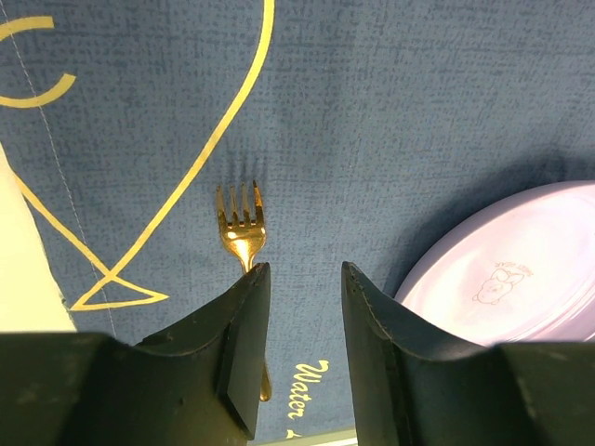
the tines at (x=234, y=216) depth value: 18.4 centimetres
the point at (x=522, y=326) minus the plate at (x=521, y=269) depth: 4.4 centimetres
the tines at (x=234, y=216) to the point at (x=289, y=34) straight line: 8.8 centimetres
farther object (the point at (x=424, y=324) | the point at (x=99, y=146)): the point at (x=99, y=146)
